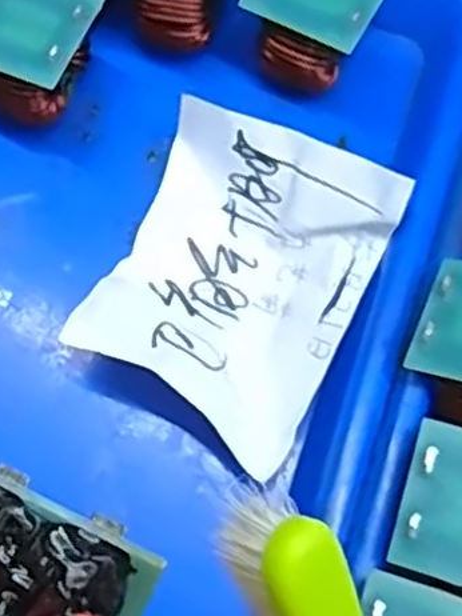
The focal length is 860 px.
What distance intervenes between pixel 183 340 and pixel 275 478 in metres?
0.056

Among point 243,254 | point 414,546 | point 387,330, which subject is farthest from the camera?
point 243,254

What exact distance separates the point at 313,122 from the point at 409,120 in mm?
39

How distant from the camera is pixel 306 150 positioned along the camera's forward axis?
0.315m

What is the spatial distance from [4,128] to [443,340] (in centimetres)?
19.7

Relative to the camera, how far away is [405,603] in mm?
251

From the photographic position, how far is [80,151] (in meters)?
0.352

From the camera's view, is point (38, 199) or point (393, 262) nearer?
point (393, 262)

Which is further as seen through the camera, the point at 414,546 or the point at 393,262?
the point at 393,262

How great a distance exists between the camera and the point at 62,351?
324 millimetres

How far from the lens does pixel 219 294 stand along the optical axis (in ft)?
1.085

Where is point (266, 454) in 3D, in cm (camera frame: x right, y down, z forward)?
(1.2, 5.0, 29.4)

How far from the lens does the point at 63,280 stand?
33.1cm

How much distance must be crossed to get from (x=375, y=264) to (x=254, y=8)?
4.24 inches

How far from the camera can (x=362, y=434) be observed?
0.290 metres

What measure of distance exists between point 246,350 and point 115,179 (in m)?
0.093

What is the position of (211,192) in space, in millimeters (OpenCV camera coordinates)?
(-8, -45, 338)

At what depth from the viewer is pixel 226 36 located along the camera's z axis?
37.5 centimetres

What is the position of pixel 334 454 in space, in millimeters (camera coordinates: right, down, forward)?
(34, 48, 288)

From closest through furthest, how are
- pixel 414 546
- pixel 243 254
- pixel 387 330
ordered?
pixel 414 546
pixel 387 330
pixel 243 254

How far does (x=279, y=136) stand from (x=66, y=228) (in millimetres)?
92

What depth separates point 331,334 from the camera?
309 millimetres

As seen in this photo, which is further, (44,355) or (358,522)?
(44,355)
